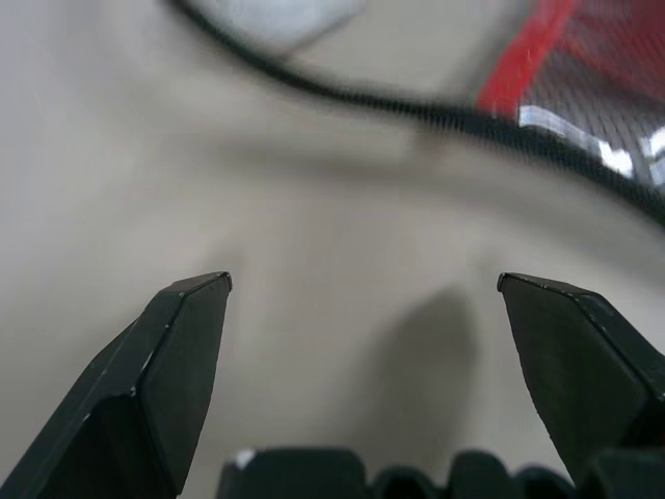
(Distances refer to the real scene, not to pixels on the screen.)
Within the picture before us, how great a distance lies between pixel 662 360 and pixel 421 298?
68 mm

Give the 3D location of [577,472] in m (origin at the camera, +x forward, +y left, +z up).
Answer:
(0.071, -0.043, -0.039)

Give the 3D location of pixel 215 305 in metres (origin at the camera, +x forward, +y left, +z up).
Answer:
(0.092, 0.026, -0.012)

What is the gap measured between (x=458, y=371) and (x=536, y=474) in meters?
0.055

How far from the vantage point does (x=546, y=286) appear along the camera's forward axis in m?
0.085

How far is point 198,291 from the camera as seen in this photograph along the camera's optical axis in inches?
3.22

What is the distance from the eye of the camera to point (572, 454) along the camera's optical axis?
0.072 metres

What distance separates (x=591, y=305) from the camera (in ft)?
0.241

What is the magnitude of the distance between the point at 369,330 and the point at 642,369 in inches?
2.85

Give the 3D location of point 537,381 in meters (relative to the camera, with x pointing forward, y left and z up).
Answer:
(0.085, -0.043, -0.027)

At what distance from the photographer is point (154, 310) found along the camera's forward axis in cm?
7.2

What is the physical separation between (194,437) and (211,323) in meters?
0.023

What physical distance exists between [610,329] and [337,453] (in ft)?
0.163

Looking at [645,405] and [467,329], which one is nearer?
[645,405]

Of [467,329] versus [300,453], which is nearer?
[300,453]

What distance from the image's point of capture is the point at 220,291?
97 mm

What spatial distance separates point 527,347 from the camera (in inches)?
3.56

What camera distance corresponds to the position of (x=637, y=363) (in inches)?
2.43

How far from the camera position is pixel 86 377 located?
2.41 inches
